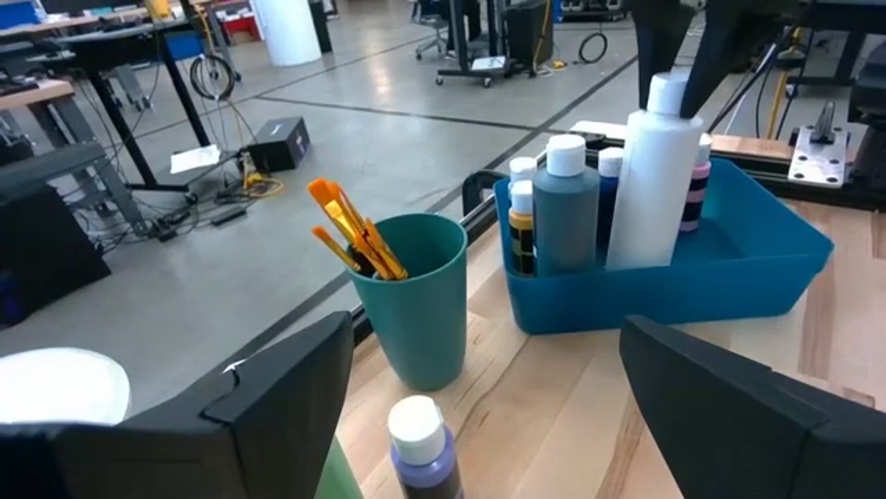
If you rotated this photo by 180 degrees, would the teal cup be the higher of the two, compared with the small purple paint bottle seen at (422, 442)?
no
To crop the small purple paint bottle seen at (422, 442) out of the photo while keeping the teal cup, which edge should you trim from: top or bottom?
bottom
